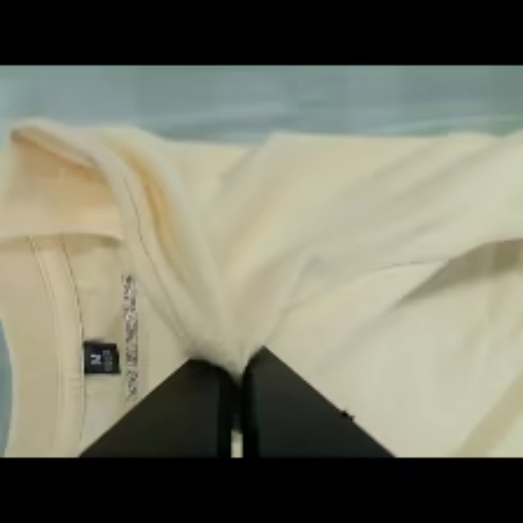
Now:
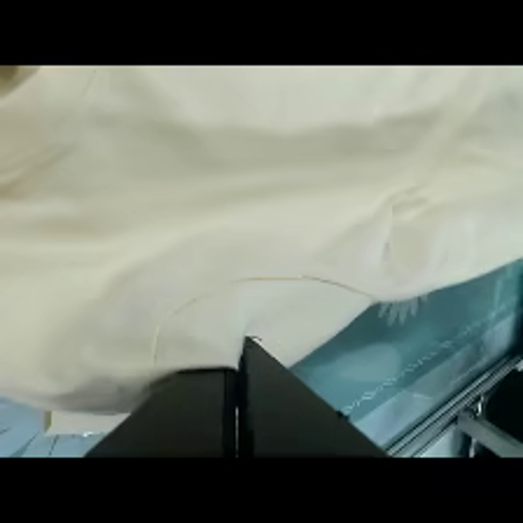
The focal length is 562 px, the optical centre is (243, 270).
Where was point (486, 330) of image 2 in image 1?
out of view
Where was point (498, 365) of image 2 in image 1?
out of view
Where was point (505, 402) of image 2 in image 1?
out of view
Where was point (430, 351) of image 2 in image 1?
out of view
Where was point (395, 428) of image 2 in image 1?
out of view
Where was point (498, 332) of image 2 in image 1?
out of view
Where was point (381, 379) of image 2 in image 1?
out of view
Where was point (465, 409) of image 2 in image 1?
out of view
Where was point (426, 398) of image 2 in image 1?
out of view
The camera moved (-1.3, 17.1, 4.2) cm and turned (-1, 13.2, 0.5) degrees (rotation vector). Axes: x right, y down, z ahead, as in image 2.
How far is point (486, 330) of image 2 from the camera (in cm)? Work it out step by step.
In image 1: out of view, so can't triangulate
Depth by eye ≈ 65.3 cm
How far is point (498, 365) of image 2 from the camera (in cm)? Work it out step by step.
In image 1: out of view, so can't triangulate
Depth by eye ≈ 69.3 cm
